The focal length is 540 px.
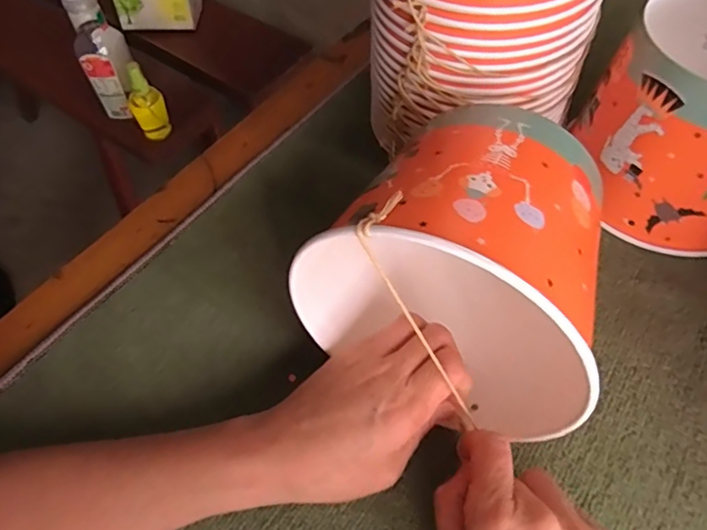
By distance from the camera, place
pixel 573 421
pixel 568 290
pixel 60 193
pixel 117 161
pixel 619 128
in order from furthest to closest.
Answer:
pixel 60 193, pixel 117 161, pixel 619 128, pixel 573 421, pixel 568 290

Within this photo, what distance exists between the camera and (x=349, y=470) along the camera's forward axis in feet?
0.967

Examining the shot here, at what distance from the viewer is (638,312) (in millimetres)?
387

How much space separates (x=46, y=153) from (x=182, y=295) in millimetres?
1217

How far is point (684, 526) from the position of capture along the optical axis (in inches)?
12.65

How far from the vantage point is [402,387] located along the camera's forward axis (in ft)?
0.995

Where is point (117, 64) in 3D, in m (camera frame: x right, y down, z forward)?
(-0.332, -0.282, 0.723)

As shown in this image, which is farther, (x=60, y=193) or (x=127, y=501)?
(x=60, y=193)

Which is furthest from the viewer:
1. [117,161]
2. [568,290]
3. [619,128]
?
[117,161]

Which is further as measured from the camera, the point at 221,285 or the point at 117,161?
the point at 117,161

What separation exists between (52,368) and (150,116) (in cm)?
48.6

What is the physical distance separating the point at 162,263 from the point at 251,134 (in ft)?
0.522

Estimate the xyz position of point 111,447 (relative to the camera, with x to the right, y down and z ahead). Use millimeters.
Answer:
(-136, 100, 309)

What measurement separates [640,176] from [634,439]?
0.175m

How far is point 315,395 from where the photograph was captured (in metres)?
0.318

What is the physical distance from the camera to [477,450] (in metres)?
0.299

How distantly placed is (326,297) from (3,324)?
258 millimetres

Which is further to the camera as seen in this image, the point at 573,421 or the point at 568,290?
the point at 573,421

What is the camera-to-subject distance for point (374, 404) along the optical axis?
0.982 ft

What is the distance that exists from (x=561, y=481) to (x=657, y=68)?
0.266m

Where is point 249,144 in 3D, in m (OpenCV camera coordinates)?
(-0.099, -0.115, 0.499)

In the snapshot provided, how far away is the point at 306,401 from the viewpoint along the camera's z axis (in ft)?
1.039

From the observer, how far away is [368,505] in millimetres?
329
